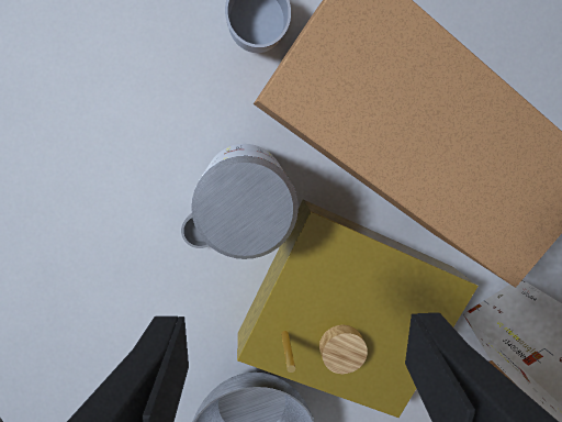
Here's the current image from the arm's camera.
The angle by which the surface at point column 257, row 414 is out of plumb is 90 degrees.
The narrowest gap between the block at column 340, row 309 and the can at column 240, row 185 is 2.1 cm.
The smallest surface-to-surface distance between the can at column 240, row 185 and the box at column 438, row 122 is 2.7 cm.
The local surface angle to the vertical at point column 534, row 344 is 0 degrees.
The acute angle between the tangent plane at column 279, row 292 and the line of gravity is 89 degrees.
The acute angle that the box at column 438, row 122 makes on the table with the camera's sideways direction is 35 degrees.
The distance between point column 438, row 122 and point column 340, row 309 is 19.2 cm.
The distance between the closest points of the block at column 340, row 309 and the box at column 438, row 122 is 2.2 cm.
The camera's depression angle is 75 degrees.
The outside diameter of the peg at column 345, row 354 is 4.1 cm.
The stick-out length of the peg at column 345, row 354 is 1.5 cm.
